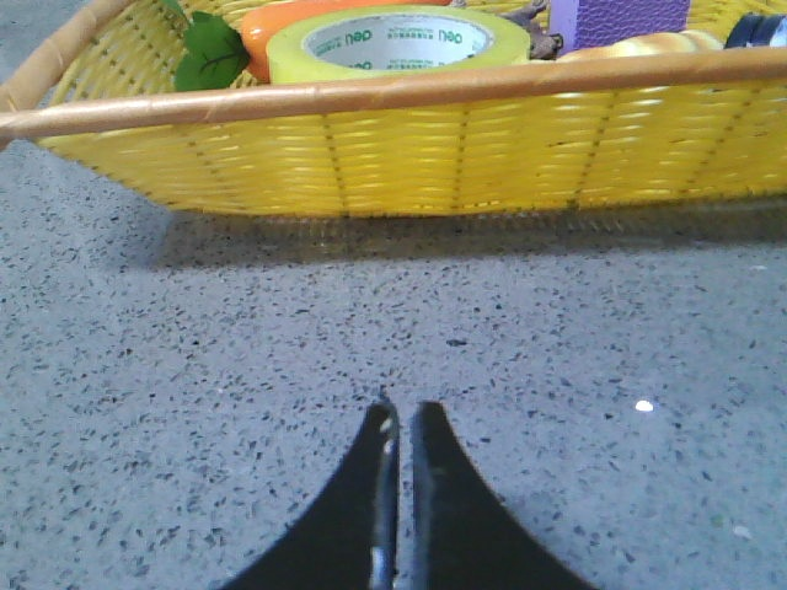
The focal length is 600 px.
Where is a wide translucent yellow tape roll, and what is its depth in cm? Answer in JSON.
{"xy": [400, 42], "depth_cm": 30.0}
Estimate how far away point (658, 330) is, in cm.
19.7
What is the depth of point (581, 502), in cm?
15.1
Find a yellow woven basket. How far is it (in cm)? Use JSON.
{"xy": [406, 153], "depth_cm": 20.8}
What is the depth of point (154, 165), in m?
0.216
